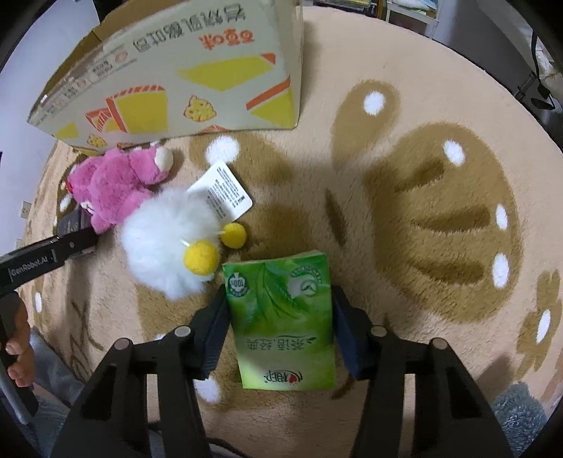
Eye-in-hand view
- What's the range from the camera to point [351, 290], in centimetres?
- 12.2 cm.
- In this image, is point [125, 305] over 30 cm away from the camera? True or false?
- False
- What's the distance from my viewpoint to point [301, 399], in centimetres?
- About 11.6 cm from the camera.
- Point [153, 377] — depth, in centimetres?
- The depth is 13.4 cm.
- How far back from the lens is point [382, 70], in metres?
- Somewhere near 0.143 m.
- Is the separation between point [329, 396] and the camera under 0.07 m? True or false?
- False
